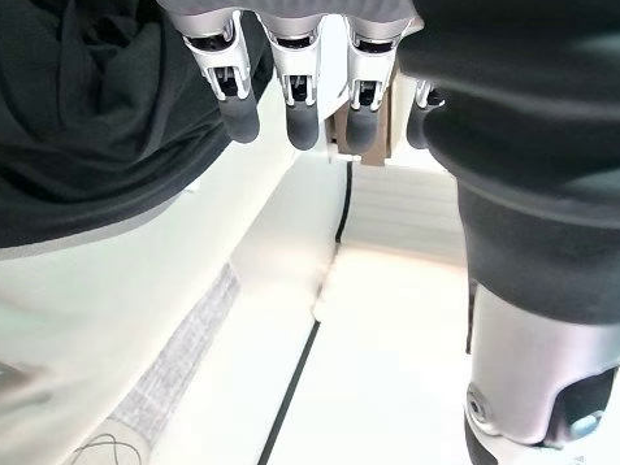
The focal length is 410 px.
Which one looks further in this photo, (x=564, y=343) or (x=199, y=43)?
(x=199, y=43)

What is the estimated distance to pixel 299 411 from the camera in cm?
225.7

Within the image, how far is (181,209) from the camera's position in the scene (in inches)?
19.36

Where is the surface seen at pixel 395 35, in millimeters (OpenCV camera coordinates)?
(24, -53, 108)

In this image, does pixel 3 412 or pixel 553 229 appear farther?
pixel 3 412

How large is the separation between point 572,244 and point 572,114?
0.018m

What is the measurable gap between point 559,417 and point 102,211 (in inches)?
13.25

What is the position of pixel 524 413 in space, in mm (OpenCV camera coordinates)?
(61, 52, 113)

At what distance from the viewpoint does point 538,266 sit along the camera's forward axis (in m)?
0.060

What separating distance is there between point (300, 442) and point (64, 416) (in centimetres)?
189.8

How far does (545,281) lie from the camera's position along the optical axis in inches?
2.39

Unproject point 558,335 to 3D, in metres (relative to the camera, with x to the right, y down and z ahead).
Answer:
(0.040, 0.017, 0.063)

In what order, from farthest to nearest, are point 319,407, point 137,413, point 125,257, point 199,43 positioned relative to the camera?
point 319,407
point 137,413
point 125,257
point 199,43

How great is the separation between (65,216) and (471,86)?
13.44 inches

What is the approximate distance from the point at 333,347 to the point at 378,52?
8.105 feet

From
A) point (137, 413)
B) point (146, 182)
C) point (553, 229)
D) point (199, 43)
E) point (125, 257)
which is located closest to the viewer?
point (553, 229)

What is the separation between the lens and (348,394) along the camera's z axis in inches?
89.16

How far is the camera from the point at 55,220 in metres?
0.321

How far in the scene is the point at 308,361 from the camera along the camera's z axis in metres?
2.436

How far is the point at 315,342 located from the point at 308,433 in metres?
0.514

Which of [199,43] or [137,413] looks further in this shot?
[137,413]

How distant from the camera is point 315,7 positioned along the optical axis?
7.9 cm

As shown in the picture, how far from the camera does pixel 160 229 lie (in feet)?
1.535
